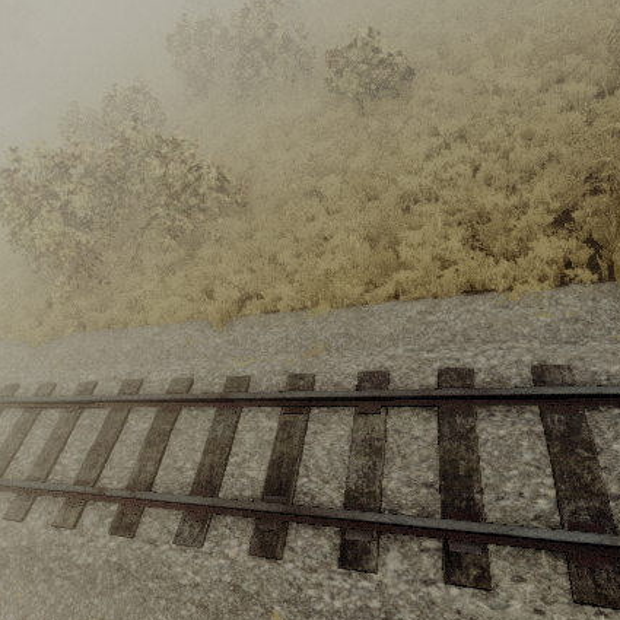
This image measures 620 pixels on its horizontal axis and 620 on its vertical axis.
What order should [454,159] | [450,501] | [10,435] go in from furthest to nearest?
[454,159]
[10,435]
[450,501]

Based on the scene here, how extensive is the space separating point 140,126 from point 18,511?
9.44 m

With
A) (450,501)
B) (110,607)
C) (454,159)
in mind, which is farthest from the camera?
(454,159)

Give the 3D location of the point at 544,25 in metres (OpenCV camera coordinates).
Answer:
(6.27, -7.74, 13.61)

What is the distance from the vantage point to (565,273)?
301 inches

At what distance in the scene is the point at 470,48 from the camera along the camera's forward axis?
1339 centimetres

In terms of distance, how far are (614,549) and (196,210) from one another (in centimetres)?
1028

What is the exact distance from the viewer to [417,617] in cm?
451

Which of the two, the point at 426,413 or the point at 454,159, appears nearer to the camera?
the point at 426,413

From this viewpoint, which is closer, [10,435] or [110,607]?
[110,607]

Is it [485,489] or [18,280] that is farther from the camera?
[18,280]

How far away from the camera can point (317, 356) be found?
7137 millimetres

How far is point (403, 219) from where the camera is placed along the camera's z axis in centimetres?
902

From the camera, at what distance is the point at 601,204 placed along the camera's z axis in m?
7.94

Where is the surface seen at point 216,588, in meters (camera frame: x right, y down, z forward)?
(-1.07, 3.14, 5.15)

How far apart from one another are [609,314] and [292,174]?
7603 millimetres

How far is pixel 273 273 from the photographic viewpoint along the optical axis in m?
9.17

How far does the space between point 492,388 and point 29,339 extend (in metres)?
9.15

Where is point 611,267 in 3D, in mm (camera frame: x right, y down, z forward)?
(4392, -623, 7492)

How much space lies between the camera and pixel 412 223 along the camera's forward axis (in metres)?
8.66

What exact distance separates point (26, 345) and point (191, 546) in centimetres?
716
